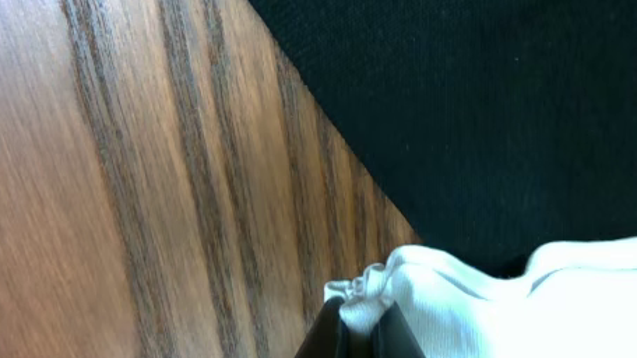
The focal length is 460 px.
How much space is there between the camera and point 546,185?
87mm

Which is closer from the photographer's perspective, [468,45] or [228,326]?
[468,45]

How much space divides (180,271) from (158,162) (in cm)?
2.4

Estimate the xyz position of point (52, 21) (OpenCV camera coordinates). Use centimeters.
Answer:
(-4.8, -2.9, 8.6)

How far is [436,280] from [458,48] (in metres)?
0.05

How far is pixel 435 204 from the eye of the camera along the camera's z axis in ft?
0.30

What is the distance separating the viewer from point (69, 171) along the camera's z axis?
94 mm

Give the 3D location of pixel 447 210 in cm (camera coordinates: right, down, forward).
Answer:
(2.7, 0.6, 9.2)

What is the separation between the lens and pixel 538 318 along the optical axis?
0.311ft

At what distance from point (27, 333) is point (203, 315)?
0.04m

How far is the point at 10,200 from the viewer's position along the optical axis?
97mm

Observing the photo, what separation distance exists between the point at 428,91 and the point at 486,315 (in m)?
0.05

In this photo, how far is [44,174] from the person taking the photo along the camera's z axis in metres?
0.10

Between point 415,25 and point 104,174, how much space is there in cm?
6.7

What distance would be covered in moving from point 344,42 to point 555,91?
4.1 centimetres

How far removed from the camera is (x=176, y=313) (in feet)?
0.34

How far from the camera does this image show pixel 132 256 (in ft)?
0.33

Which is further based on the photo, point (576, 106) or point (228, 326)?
point (228, 326)

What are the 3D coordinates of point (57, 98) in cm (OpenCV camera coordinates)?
(-4.9, -1.5, 9.0)

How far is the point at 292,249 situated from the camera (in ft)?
0.32
